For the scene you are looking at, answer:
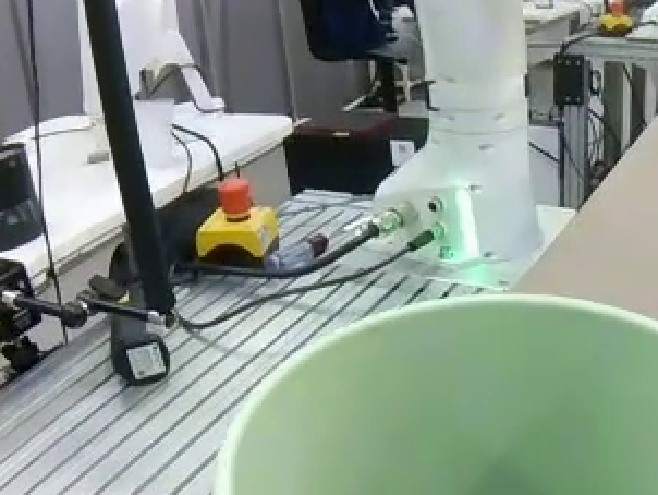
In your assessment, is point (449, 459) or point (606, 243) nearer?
point (449, 459)

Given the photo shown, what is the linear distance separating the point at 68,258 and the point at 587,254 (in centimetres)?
54.1

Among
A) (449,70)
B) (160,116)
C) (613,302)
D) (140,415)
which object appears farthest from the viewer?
(160,116)

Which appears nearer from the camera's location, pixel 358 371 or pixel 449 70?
pixel 358 371

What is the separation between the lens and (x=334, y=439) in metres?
0.131

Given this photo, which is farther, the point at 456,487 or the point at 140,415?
the point at 140,415

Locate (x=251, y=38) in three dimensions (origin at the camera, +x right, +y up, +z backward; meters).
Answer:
(-0.386, 1.001, -3.695)

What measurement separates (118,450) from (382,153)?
1775mm

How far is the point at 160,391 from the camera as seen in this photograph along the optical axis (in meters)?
0.722

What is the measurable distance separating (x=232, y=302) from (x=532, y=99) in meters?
1.707

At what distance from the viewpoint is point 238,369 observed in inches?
29.04

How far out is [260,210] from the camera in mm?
957

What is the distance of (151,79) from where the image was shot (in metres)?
1.084

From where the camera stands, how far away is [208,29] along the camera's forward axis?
348.7 cm

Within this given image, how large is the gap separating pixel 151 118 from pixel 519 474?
38.05 inches

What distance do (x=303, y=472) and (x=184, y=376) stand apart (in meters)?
0.631

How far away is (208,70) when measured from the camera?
3537 millimetres

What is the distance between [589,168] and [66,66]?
2.056m

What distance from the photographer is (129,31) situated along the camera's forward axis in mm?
1027

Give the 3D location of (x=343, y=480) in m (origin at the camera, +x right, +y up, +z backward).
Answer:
(0.002, -0.041, -0.134)

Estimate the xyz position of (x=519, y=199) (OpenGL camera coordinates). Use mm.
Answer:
(205, 54, -836)

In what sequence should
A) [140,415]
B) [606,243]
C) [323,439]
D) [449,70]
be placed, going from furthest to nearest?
[449,70] → [140,415] → [606,243] → [323,439]

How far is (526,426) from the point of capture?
138 millimetres
